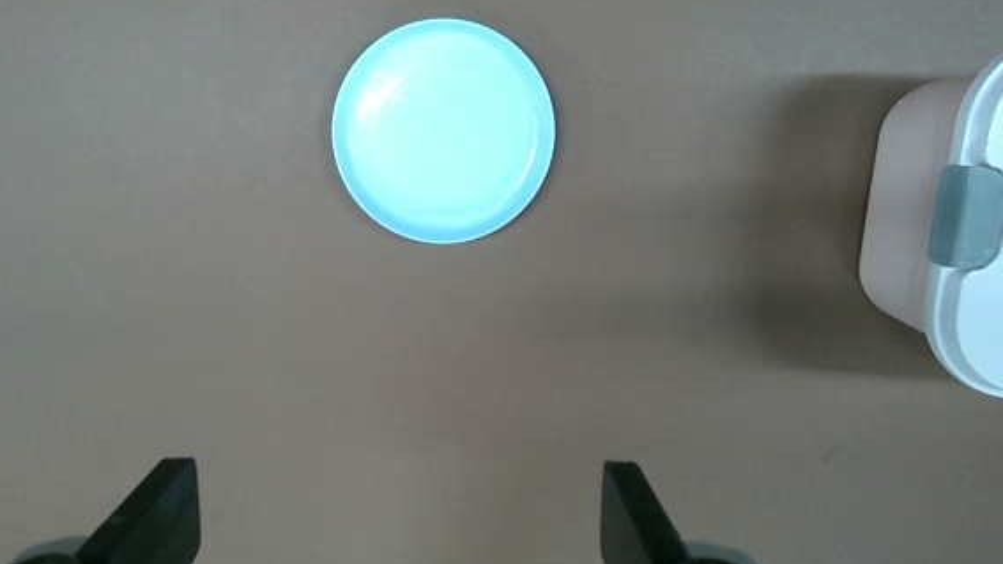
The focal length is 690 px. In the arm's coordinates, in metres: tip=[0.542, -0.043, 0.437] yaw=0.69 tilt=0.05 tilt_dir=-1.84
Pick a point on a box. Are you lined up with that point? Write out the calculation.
Box: pixel (954, 223)
Going straight down, the gripper lands at: (450, 253)
Gap right in the image ~ 0.325 m
Gap up in the image ~ 0.037 m
Image right, in the arm's axes = (cos(yaw), sin(yaw)) = (cos(0.69), sin(0.69)) = (0.771, 0.637)
Image up, in the arm's axes = (-sin(yaw), cos(yaw)) = (-0.637, 0.771)
Move = gap right * image right + gap up * image up = 0.325 * (0.771, 0.637) + 0.037 * (-0.637, 0.771) = (0.227, 0.236) m
Goal = tip + move = (0.542, -0.043) + (0.227, 0.236) = (0.769, 0.193) m
Distance to move = sqrt(0.227**2 + 0.236**2) = 0.327 m
Lined up (within 0.02 m)? 0.327 >= 0.02, so no
